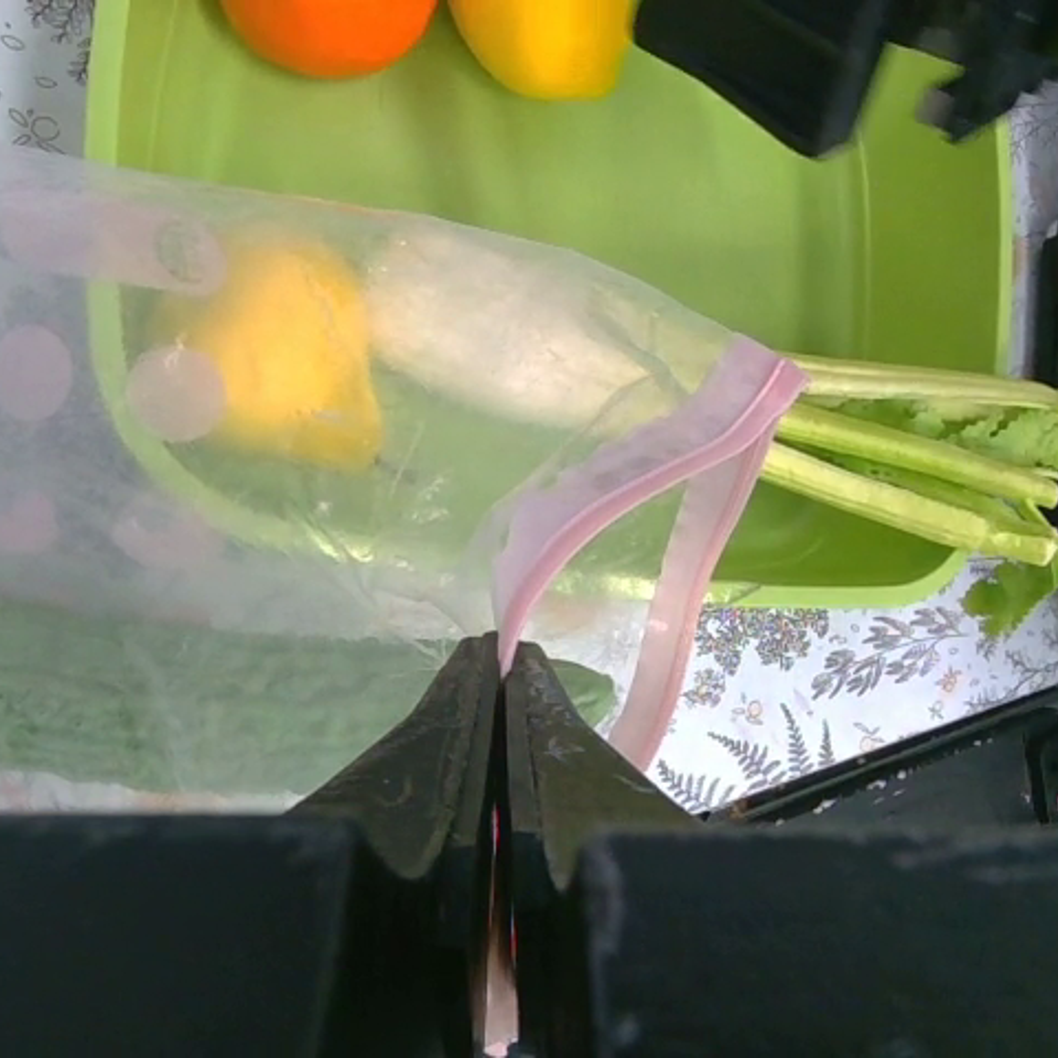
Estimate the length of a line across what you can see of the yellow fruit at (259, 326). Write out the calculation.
Actual size ≈ 7.1 cm
Endpoints: (248, 239), (276, 454)
Size in the image = √((276 − 248)² + (454 − 239)²) = 217 px
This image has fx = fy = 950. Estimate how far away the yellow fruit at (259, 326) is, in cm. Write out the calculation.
Distance from the camera = focal length × actual size ÷ size in the image = 950 × 7.1 ÷ 217 = 31.1 cm
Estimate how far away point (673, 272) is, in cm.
42.3
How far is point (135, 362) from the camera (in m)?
0.308
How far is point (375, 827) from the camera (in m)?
0.076
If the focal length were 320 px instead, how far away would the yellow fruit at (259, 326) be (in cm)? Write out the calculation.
Distance from the camera = focal length × actual size ÷ size in the image = 320 × 7.1 ÷ 217 = 10.5 cm
